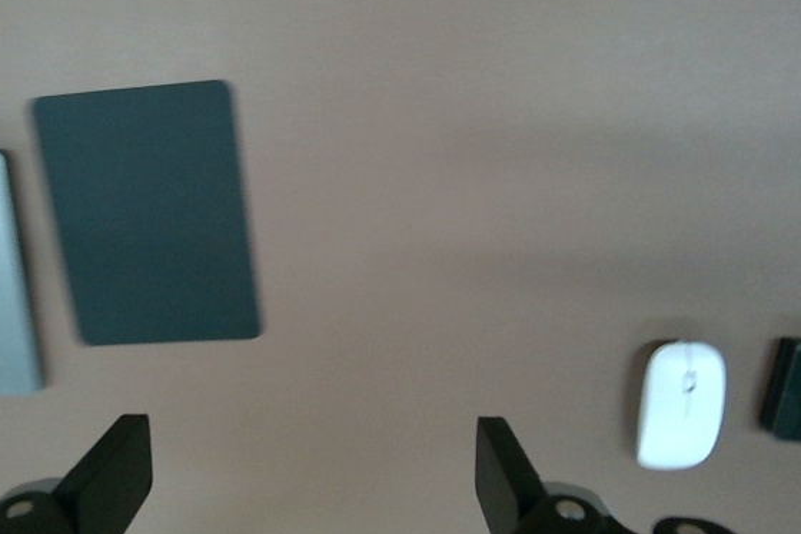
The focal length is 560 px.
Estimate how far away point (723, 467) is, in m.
0.47
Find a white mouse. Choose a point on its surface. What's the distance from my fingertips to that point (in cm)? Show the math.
Where the fingertips would meet: at (312, 446), depth ≈ 16.4 cm
White mouse: at (681, 410), depth ≈ 42.9 cm
Ahead = object depth − fingertip depth = 42.9 − 16.4 = 26.5 cm
Right of the fingertips ≈ 27.1 cm
Down from the fingertips ≈ 7.3 cm
Total distance = √(ahead² + right² + down²) = √(26.5² + 27.1² + 7.3²) = 38.6 cm
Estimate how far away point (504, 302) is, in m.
0.44
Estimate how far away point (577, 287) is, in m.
0.43
